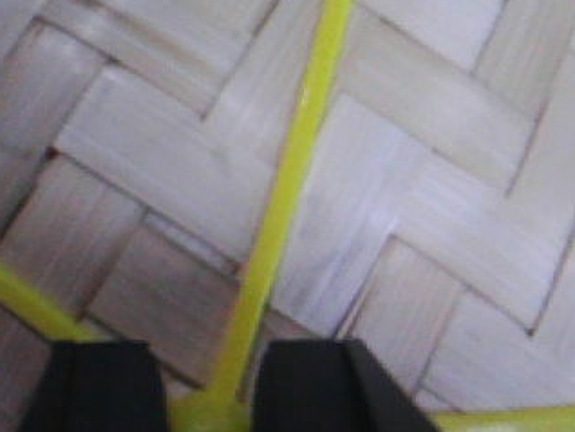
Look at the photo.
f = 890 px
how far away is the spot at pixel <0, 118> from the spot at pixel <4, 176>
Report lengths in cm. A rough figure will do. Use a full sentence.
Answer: The straight-line distance between the spot at pixel <4, 176> and the spot at pixel <0, 118> is 1 cm.
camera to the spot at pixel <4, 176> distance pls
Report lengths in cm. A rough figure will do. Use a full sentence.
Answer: The spot at pixel <4, 176> has a depth from the camera of 13 cm.
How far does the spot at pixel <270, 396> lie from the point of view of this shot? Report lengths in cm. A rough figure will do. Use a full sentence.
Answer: In camera coordinates, the spot at pixel <270, 396> has a depth of 11 cm.
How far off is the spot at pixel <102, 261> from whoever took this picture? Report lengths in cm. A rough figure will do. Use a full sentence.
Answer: The depth at the spot at pixel <102, 261> is 13 cm.
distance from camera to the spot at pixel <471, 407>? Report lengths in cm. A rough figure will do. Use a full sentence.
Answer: The range from the camera to the spot at pixel <471, 407> is 14 cm.
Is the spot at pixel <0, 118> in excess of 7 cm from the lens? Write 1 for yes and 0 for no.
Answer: 1
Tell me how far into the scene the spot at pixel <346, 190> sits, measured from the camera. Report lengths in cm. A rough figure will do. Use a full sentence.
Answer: The camera sees the spot at pixel <346, 190> at a depth of 14 cm.
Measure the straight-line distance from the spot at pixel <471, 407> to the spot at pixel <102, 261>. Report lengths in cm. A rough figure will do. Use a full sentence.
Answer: The straight-line distance between the spot at pixel <471, 407> and the spot at pixel <102, 261> is 6 cm.
